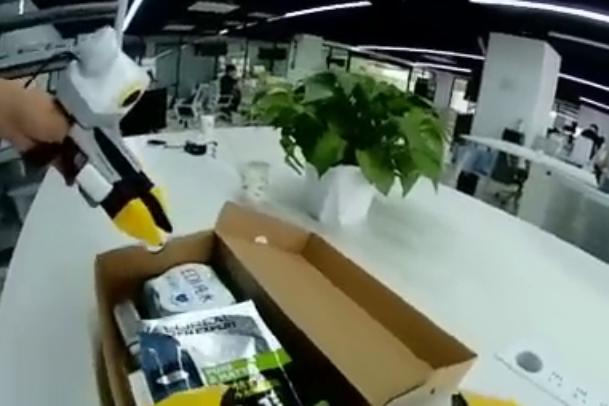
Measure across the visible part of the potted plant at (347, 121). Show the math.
Actual size ≈ 24.0 cm
Edge pixels: (324, 71), (382, 193)
Size in pixels = √((382 - 324)² + (193 - 71)²) = 135 px
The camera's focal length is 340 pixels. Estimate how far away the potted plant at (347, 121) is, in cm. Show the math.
Depth = focal length × actual size / size in pixels = 340 × 24.0 / 135 = 60.4 cm
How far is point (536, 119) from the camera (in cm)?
448.7
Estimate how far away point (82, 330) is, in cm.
30.5
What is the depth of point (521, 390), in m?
0.325
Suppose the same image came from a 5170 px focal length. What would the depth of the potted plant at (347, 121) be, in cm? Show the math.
Depth = focal length × actual size / size in pixels = 5170 × 24.0 / 135 = 919.1 cm
